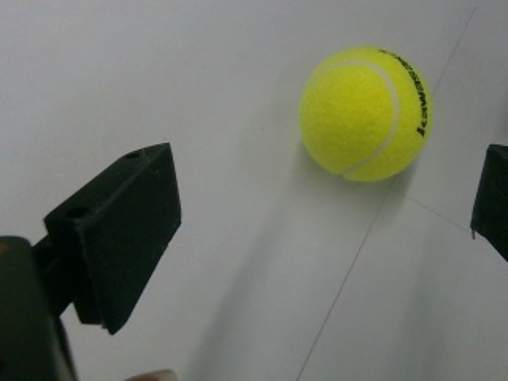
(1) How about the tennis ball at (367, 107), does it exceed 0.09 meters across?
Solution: no
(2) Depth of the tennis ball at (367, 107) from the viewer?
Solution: 15 centimeters
